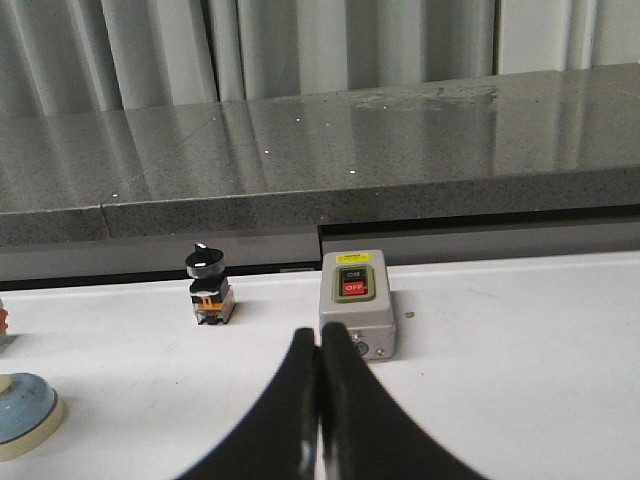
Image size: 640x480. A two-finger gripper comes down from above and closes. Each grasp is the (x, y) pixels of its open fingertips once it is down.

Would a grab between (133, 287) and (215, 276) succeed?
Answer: No

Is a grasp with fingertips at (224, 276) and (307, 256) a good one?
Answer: No

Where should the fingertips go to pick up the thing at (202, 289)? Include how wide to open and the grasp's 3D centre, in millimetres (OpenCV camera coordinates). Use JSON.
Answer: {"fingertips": [[177, 284], [239, 269]], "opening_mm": 56, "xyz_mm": [-99, 44, 453]}

